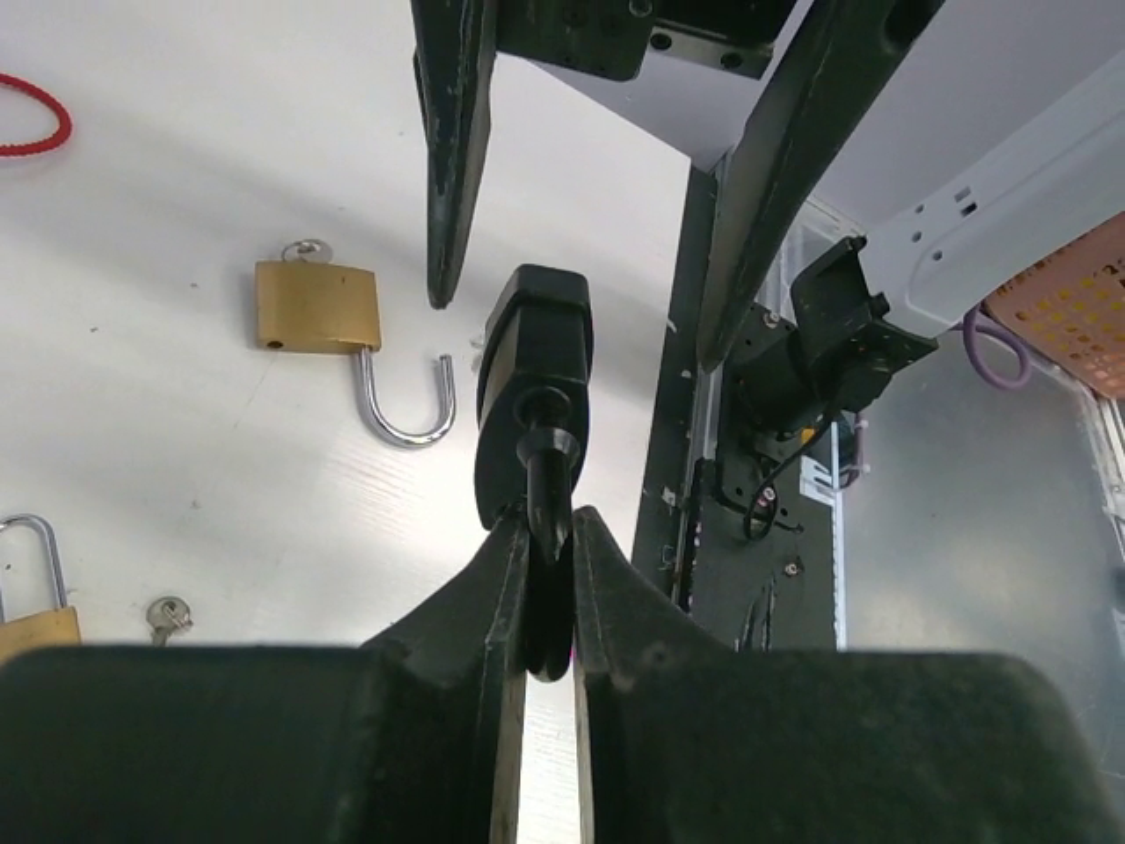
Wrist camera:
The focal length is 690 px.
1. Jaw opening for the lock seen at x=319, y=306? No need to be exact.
Around 6 cm, I'd say.
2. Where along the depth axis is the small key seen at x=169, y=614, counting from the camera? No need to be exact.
Somewhere near 30 cm.
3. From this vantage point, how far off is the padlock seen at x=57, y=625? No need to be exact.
The depth is 27 cm.
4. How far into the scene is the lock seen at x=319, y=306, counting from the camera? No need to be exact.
Maybe 38 cm.
